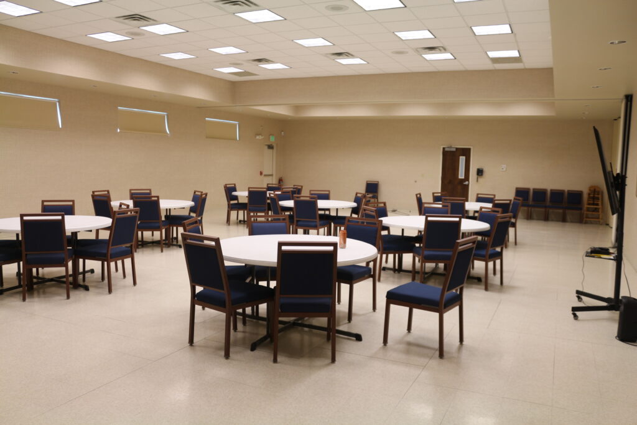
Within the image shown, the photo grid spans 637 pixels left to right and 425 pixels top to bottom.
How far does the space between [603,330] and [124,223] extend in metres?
5.22

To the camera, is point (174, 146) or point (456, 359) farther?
point (174, 146)

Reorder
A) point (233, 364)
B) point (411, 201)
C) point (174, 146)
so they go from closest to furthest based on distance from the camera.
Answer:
point (233, 364)
point (174, 146)
point (411, 201)

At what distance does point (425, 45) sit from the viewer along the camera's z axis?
28.5ft

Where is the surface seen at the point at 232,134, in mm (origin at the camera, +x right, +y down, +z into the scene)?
(-2882, -2622, 16219)

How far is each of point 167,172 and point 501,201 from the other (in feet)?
29.6

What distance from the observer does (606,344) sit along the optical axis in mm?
4215

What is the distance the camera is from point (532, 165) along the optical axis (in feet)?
49.9

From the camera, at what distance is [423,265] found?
5992 millimetres

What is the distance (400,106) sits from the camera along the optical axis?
15.4 metres

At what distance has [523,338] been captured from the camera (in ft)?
14.2

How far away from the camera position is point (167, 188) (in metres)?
13.9

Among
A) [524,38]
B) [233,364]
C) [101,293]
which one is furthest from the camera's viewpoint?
[524,38]

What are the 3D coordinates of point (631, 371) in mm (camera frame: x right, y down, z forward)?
(2365, 1200, 3668)

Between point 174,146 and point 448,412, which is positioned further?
point 174,146

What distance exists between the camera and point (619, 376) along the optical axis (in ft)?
11.7

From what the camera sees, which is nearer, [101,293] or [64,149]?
[101,293]

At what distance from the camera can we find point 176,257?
758 centimetres

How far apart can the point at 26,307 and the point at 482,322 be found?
4576 millimetres

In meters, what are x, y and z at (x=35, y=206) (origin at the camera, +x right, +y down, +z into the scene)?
(-6.03, -0.12, 10.34)

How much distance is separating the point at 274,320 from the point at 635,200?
710 cm

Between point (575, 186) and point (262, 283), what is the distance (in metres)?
12.3

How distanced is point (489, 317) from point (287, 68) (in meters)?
8.16
